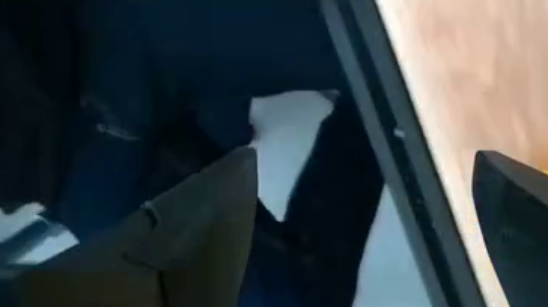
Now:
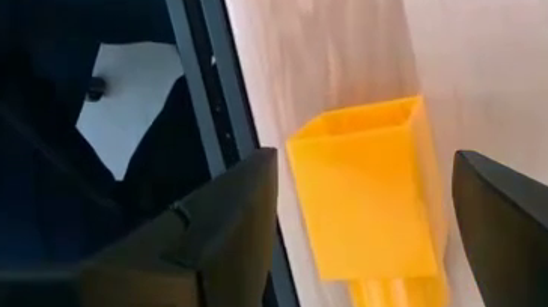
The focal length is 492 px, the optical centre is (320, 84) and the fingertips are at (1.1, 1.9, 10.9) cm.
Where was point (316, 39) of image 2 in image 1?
[501, 111]
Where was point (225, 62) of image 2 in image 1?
[410, 136]
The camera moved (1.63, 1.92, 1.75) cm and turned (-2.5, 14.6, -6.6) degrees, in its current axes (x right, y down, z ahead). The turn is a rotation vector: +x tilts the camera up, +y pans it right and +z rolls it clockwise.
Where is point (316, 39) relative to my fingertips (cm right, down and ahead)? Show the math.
In image 1: (501, 111)
Lens distortion: small
Corrected for the turn = (501, 111) rotated by (2.5, -14.6, 6.6) degrees = (365, 101)
Disparity in y = 101 - 39 = 62 px
Pixels from centre = 101 - 84 = 17 px
Depth = (focal length * move down - pixels from centre * move ahead) / disparity = (492 * 1.92 - 17 * 1.75) / 62 = (944.64 - 29.75) / 62 = 914.89 / 62 = 14.8 cm
Right of the camera = (x - centre x) * depth / focal length = (316 - 320) * 14.8 / 492 = -0.1 cm
Down from the camera = (y - centre y) * depth / focal length = (39 - 84) * 14.8 / 492 = -1.4 cm
From the fingertips = (right, down, depth) - fingertips = (-0.1, -1.4, 14.8) - (1.1, 1.9, 10.9) = (-1.2, -3.3, 3.9) cm
Between the fingers? no
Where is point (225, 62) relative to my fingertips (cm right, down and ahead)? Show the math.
In image 1: (410, 136)
Lens distortion: small
Corrected for the turn = (410, 136) rotated by (2.5, -14.6, 6.6) degrees = (279, 116)
Disparity in x = 279 - 225 = 54 px
Pixels from centre = 279 - 320 = -41 px
Depth = (focal length * move right - pixels from centre * move ahead) / disparity = (492 * 1.63 - (-41) * 1.75) / 54 = (801.96 - (-71.75)) / 54 = 873.71 / 54 = 16.2 cm
Right of the camera = (x - centre x) * depth / focal length = (225 - 320) * 16.2 / 492 = -3.1 cm
Down from the camera = (y - centre y) * depth / focal length = (62 - 84) * 16.2 / 492 = -0.7 cm
From the fingertips = (right, down, depth) - fingertips = (-3.1, -0.7, 16.2) - (1.1, 1.9, 10.9) = (-4.2, -2.6, 5.3) cm
Between the fingers? no
